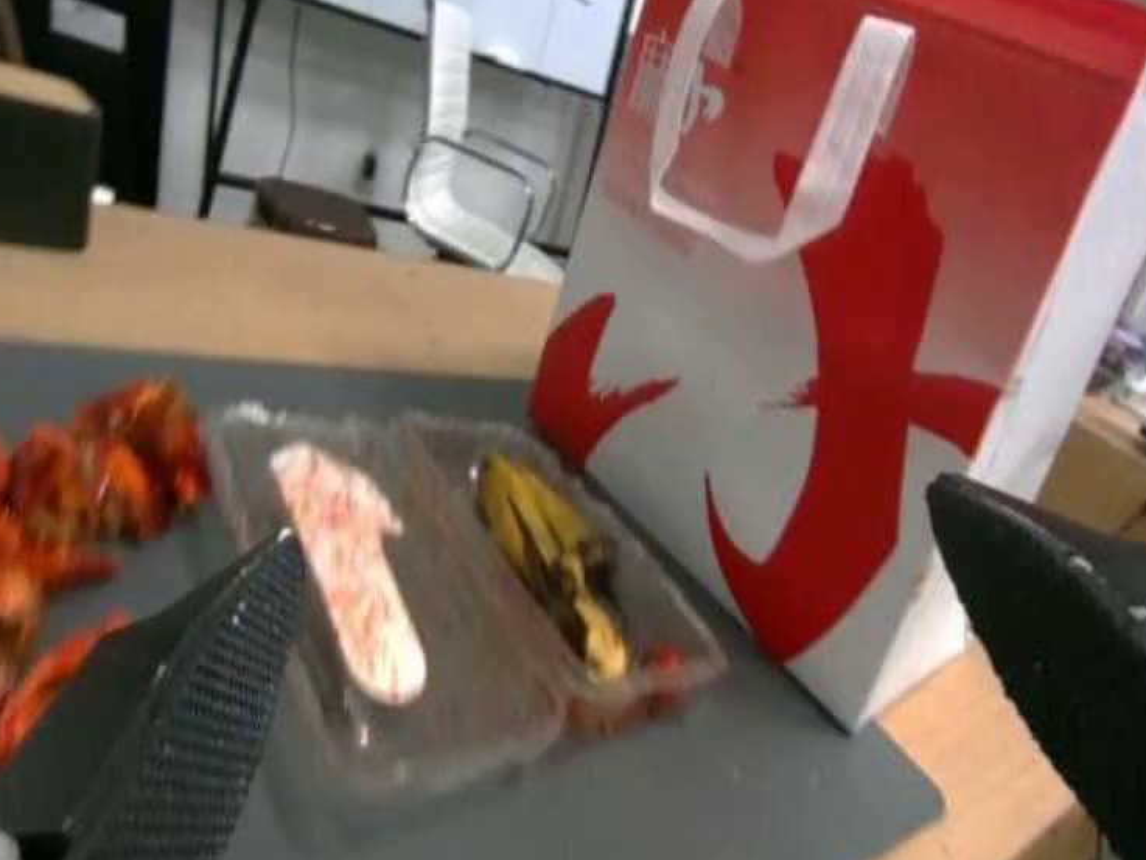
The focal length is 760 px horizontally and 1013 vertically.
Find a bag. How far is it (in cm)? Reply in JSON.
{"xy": [866, 117], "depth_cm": 33.3}
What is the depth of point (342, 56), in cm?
263.6
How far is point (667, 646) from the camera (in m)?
0.39
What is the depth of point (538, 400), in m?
0.58
